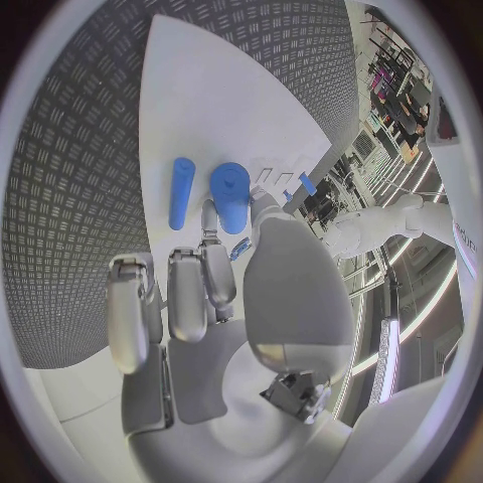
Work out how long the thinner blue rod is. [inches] ~2.0 in
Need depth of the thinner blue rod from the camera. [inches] ~3.3 in
